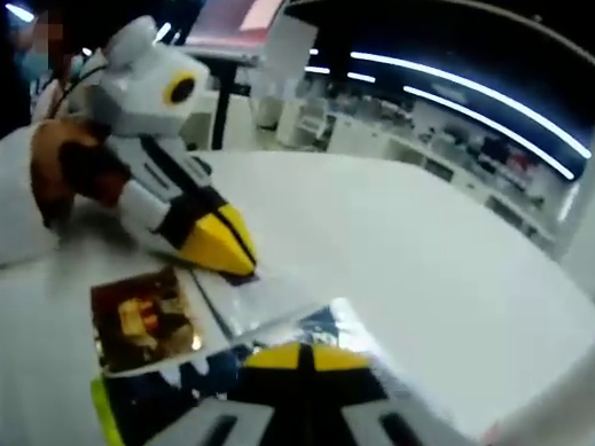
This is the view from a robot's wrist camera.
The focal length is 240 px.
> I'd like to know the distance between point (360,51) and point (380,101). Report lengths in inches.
47.5 in
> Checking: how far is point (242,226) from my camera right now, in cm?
17.6 cm
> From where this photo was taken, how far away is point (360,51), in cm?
380.7 cm
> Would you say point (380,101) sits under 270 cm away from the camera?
no
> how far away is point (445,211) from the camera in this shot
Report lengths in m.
0.455 m
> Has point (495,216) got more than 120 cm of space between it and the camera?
no
